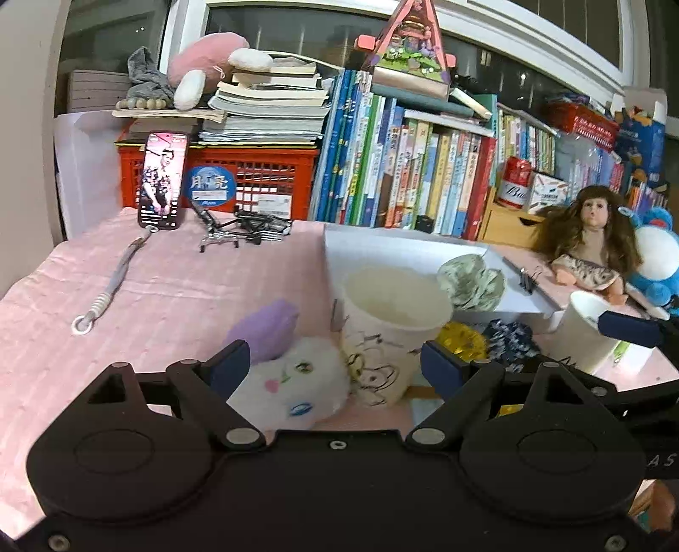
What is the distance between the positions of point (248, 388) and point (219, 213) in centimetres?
43.5

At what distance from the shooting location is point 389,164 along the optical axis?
1.942ft

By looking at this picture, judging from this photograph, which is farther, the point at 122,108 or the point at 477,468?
the point at 122,108

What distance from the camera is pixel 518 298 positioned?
40.8 cm

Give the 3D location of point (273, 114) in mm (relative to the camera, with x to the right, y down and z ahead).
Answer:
(-106, -255, 476)

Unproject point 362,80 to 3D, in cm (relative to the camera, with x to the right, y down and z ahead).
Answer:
(4.3, -33.1, 49.1)

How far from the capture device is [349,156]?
0.553 metres

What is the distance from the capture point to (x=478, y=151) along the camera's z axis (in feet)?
1.962

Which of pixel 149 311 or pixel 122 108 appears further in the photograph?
pixel 122 108

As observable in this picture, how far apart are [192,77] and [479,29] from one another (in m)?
0.708

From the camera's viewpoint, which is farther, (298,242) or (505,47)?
(505,47)

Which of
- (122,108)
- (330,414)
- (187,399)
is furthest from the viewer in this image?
(122,108)

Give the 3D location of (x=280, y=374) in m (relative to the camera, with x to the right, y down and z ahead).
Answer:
(-0.036, 0.068, 0.191)

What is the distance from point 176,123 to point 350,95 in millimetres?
304

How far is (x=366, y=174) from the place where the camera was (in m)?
0.591

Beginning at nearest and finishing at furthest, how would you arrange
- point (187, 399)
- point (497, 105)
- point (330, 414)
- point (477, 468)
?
1. point (477, 468)
2. point (187, 399)
3. point (330, 414)
4. point (497, 105)

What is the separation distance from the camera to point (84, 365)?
0.193m

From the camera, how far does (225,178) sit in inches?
20.76

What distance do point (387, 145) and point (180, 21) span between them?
616mm

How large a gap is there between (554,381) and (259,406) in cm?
15.7

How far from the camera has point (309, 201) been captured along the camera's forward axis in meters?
0.575

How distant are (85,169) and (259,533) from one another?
1.876 ft

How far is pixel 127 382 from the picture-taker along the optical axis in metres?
0.073
